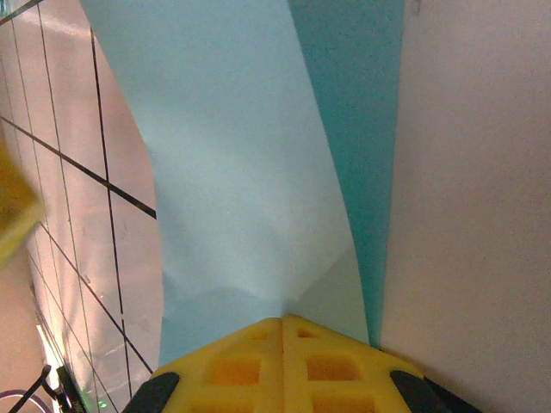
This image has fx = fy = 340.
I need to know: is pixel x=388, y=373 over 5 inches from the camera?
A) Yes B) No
B
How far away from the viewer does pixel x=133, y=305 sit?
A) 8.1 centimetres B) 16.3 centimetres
B
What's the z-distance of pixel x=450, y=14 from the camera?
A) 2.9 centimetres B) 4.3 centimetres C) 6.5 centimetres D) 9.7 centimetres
B
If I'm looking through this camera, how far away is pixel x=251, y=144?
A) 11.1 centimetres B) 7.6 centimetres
B
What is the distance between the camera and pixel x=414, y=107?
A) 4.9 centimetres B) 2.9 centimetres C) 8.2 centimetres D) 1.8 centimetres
A
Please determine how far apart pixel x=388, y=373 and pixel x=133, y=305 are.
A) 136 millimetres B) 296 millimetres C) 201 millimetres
A
